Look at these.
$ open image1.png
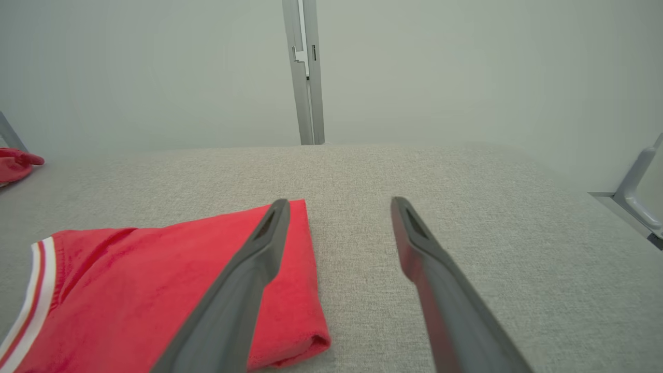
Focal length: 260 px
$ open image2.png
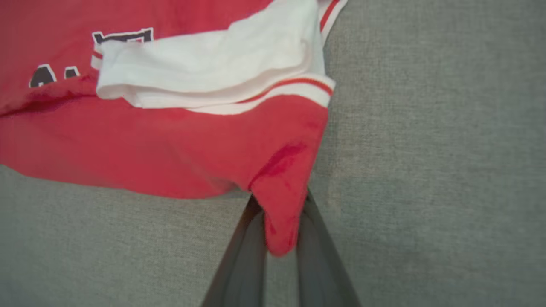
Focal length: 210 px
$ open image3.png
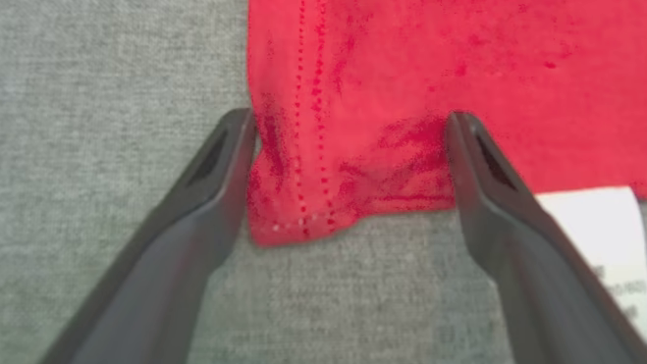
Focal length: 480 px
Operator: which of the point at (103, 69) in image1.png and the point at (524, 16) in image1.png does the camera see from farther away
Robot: The point at (103, 69) in image1.png sits farther back.
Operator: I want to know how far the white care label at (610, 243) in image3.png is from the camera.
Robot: The white care label at (610, 243) in image3.png sits about 4.0 inches away.
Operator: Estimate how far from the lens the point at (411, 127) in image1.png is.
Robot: About 28.8 inches.
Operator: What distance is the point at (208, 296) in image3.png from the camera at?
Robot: I'd estimate 3.8 inches.
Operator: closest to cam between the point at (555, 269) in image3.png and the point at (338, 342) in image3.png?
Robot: The nearer one is the point at (555, 269) in image3.png.
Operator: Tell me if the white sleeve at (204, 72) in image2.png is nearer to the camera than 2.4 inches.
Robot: No
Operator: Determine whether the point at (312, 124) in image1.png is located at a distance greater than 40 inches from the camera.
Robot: No
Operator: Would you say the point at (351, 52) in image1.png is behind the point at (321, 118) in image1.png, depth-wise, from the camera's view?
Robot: No
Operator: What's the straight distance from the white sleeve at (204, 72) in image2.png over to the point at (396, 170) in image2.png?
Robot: That's roughly 4.4 inches.
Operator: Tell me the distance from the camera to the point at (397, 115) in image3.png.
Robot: About 4.2 inches from the camera.
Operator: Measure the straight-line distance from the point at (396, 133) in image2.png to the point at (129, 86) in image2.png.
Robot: ~5.7 inches
